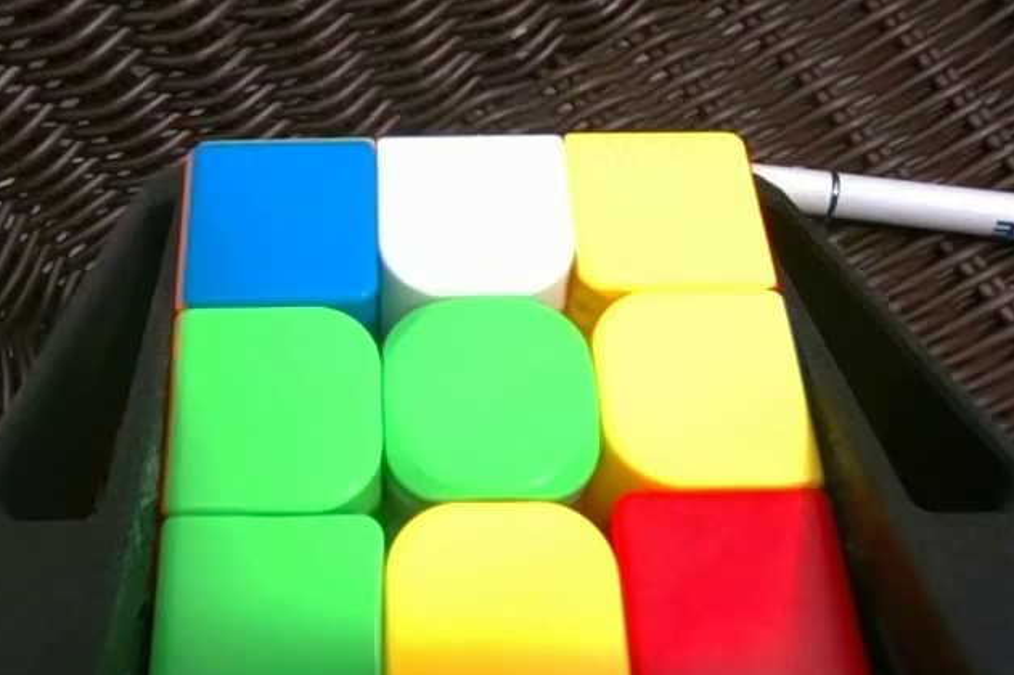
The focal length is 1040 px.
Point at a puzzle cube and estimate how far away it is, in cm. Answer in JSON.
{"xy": [484, 357], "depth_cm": 8.6}
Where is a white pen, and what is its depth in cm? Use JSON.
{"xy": [1013, 217], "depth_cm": 20.6}
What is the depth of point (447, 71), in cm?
23.1
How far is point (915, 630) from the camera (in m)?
0.069
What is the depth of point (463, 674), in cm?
7.3
